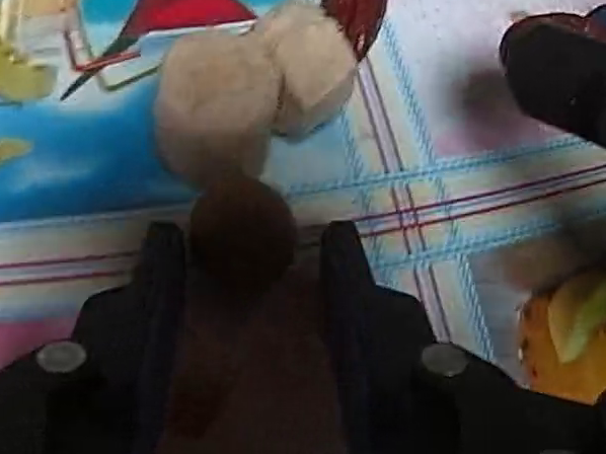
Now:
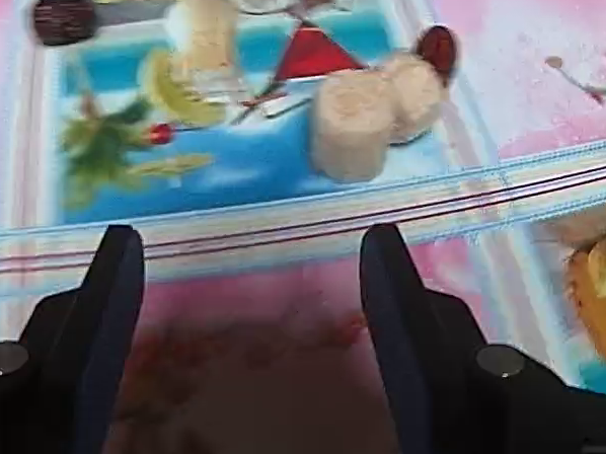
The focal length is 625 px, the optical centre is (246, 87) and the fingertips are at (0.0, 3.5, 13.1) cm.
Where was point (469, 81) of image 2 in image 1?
[399, 43]
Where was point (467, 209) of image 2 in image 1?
[383, 232]
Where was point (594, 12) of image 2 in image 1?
out of view
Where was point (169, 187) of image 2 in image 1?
out of view
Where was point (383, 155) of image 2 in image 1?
[264, 150]
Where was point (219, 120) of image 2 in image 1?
[45, 91]
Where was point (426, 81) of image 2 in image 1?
[328, 46]
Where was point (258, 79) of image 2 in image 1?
[102, 32]
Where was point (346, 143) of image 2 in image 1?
[198, 140]
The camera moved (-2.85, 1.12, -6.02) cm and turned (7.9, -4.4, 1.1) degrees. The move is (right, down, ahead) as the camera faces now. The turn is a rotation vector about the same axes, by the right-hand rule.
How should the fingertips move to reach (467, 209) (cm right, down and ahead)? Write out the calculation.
Match in image 1: (383, 232)
Lens distortion: noticeable, but triangulation still works here
Corrected for the turn = (383, 232) rotated by (-7.9, 4.4, -1.1) degrees = (445, 327)
Parallax in y = 327 - 209 = 118 px
Pixels from centre = 327 - 87 = 240 px
Depth = (focal length * move down - pixels from centre * move ahead) / parallax = (625 * 1.12 - 240 * (-6.02)) / 118 = (700 - (-1444.8)) / 118 = 2144.8 / 118 = 18.2 cm
Right of the camera ~ 6.8 cm
Down from the camera ~ 3.7 cm
Offset = (right, down, depth) - fingertips = (6.8, 3.7, 18.2) - (0.0, 3.5, 13.1) = (6.8, 0.2, 5.1) cm
Would closing now pinch that exact spot? no
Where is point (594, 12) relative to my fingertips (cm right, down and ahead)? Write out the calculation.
Match in image 1: out of view, so can't triangulate
Depth ~ 24.4 cm
Right of the camera ~ 15.4 cm
Down from the camera ~ -3.3 cm
Offset = (right, down, depth) - fingertips = (15.4, -3.3, 24.4) - (0.0, 3.5, 13.1) = (15.4, -6.8, 11.3) cm
Would closing now pinch that exact spot? no
